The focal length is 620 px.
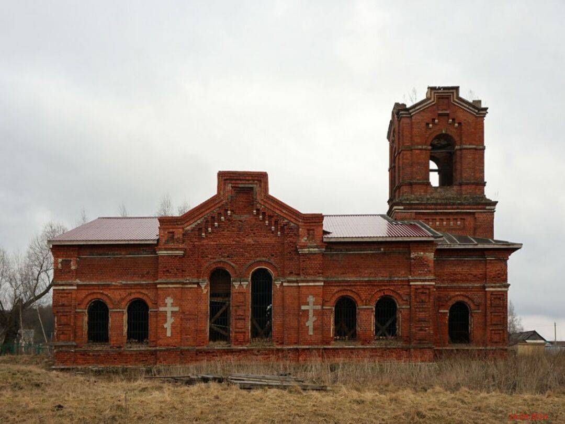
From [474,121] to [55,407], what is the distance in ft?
67.3

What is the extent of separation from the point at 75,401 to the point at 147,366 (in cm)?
686

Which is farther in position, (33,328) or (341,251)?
(33,328)

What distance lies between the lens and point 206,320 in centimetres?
2177

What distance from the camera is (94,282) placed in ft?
72.6

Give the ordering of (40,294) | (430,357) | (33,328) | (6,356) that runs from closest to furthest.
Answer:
(430,357) → (6,356) → (40,294) → (33,328)

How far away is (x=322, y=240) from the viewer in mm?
21812

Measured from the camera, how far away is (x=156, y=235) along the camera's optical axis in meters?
22.9

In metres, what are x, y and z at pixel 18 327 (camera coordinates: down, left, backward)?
(7.48, 17.19, -40.31)

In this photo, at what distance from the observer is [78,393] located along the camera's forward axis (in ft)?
51.8

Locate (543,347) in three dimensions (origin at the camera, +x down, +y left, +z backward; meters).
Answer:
(6.92, -13.29, -31.53)

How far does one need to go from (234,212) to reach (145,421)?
9.86m

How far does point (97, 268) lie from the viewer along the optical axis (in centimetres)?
2227

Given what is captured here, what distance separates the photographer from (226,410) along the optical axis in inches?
556

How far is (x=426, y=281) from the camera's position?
21.8 metres

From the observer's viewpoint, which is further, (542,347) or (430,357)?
(542,347)

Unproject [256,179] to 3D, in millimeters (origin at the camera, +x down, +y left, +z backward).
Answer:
(-1171, 939, -22031)

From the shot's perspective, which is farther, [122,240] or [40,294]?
[40,294]

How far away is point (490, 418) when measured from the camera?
13.9 m

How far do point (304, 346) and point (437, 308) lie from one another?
18.2ft

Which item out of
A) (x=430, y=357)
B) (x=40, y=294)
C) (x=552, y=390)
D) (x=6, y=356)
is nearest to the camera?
(x=552, y=390)

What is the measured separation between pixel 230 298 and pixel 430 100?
41.3 ft

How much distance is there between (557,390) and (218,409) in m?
9.32
